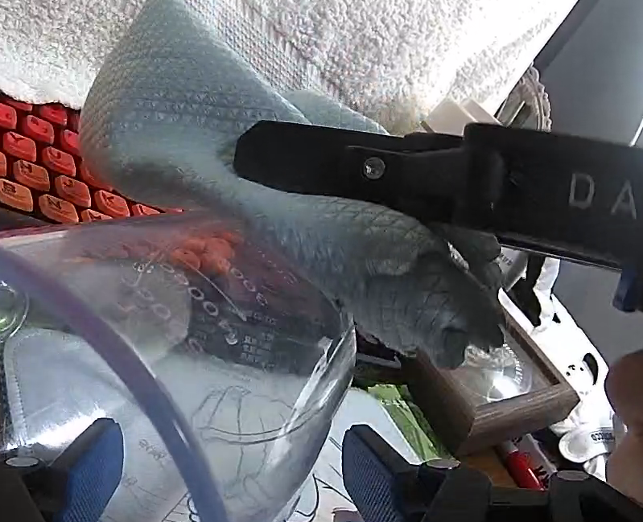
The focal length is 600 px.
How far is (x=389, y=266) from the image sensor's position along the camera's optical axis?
0.12 metres

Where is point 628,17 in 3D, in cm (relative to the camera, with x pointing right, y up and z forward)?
(33.5, 26.0, 54.6)

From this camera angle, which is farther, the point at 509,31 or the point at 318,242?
the point at 509,31

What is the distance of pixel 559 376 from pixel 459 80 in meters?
0.23

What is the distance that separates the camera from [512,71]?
462 millimetres

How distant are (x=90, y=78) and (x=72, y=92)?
0.02 metres

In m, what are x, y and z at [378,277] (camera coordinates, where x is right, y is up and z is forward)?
(0.012, -0.003, 0.126)

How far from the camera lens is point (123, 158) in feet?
0.48

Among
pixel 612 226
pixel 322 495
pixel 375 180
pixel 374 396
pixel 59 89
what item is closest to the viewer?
pixel 612 226

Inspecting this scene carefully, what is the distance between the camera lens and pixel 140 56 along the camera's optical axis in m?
0.15

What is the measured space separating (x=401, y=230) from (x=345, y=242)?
1.2 cm

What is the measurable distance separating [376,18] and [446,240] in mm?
268

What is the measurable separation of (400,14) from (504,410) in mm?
251

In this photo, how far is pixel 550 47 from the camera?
58.6 cm

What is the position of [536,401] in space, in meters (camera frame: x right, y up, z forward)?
(0.139, -0.087, 0.360)

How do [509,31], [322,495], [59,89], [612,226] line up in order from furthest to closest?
[509,31], [59,89], [322,495], [612,226]

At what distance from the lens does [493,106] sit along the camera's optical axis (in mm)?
471

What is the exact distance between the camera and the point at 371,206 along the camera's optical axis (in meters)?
0.13

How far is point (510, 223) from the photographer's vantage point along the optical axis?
11.0cm

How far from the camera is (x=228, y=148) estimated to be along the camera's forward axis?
0.472ft

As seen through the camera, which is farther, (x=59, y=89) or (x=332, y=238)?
(x=59, y=89)

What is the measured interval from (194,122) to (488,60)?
1.183 ft

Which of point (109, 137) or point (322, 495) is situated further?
point (322, 495)
